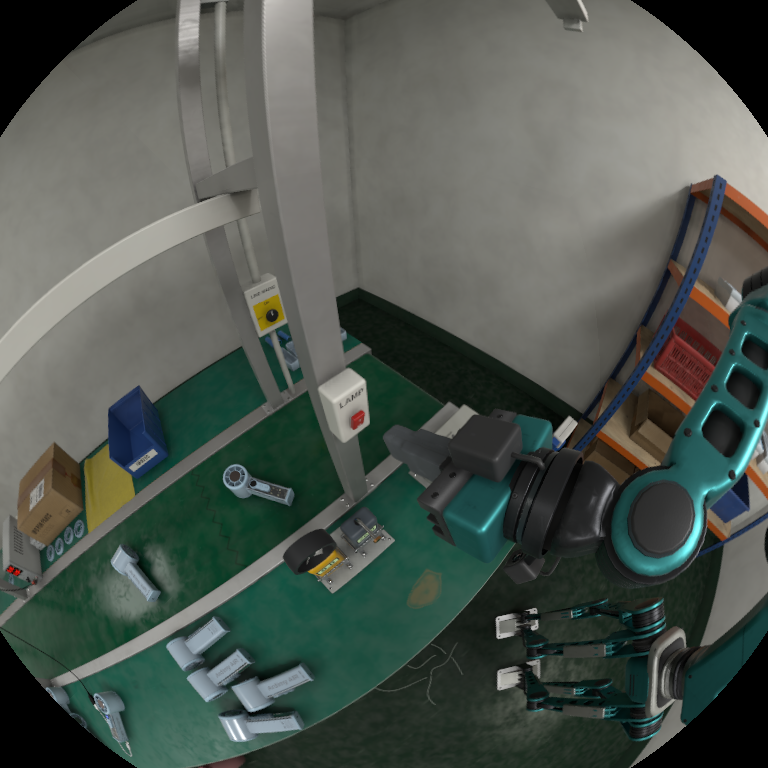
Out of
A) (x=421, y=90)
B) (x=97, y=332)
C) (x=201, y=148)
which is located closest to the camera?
(x=201, y=148)

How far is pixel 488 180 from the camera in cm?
112.8

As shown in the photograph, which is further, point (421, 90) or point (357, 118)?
point (357, 118)

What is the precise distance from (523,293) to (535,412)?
773 mm

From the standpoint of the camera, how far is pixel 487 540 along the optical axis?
0.413 ft

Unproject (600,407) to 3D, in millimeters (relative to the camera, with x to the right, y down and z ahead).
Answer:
(1055, 114, 1049)

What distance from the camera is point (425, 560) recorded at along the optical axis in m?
0.47

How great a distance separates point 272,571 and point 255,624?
13.0cm

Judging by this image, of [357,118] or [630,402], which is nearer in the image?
[630,402]

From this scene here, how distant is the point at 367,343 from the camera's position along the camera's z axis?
6.976 ft

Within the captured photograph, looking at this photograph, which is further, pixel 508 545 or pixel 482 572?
pixel 508 545

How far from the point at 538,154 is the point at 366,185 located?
4.318 ft

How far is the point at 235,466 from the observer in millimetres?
540

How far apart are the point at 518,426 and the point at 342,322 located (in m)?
2.31

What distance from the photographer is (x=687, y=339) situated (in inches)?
28.57

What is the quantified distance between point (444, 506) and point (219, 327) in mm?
2091

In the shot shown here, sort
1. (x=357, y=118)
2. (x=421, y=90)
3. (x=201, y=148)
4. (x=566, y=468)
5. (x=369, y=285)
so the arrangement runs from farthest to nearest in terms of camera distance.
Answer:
(x=369, y=285), (x=357, y=118), (x=421, y=90), (x=201, y=148), (x=566, y=468)

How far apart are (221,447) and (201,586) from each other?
1.217ft

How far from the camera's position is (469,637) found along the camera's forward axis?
2.589 feet

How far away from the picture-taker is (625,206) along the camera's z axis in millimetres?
695

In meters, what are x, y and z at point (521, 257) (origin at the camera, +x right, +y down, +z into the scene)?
(0.757, -0.697, 1.276)

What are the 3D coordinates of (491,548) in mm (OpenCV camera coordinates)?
(63, 96, 132)

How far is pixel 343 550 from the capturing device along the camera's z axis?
1.570 feet
